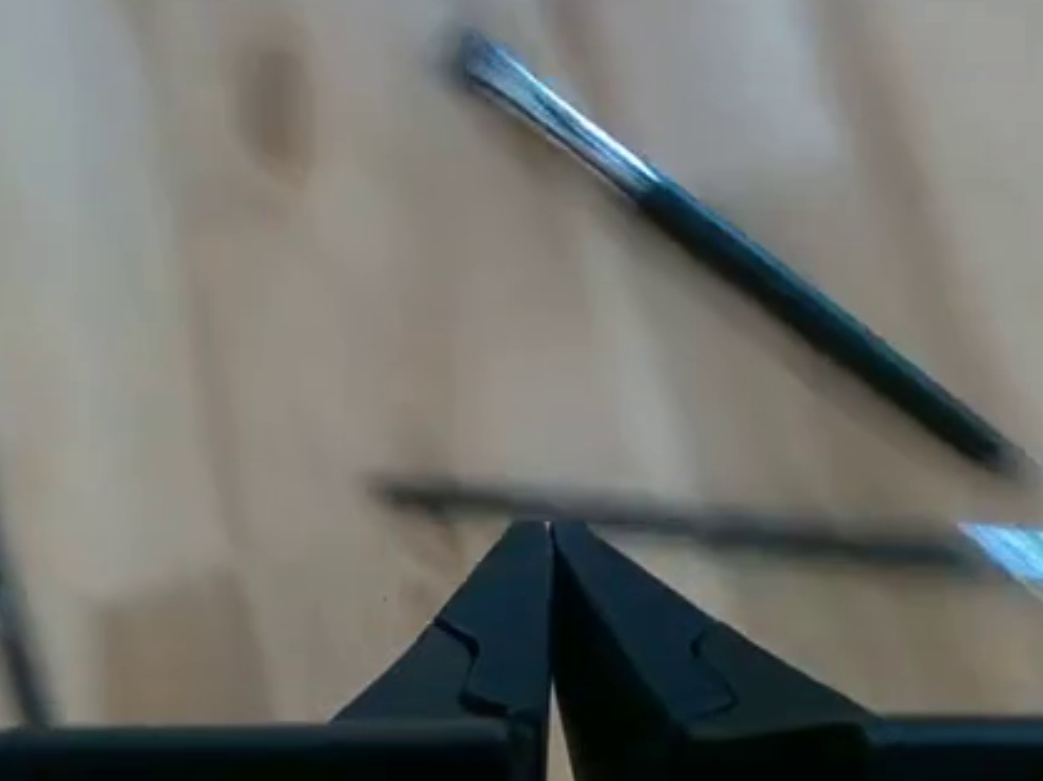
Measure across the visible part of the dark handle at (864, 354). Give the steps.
Actual size ≈ 8.1 cm
Endpoints: (647, 189), (1012, 468)
Apparent size = √((1012 − 647)² + (468 − 189)²) = 459 px
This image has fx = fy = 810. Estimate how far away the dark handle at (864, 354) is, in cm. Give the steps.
Distance from the camera = focal length × actual size ÷ apparent size = 810 × 8.1 ÷ 459 = 14.3 cm
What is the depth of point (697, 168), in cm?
15.7
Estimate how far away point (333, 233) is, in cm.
17.7
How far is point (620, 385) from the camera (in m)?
0.154
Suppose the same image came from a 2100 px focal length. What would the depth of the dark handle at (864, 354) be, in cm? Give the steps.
Distance from the camera = focal length × actual size ÷ apparent size = 2100 × 8.1 ÷ 459 = 37.1 cm
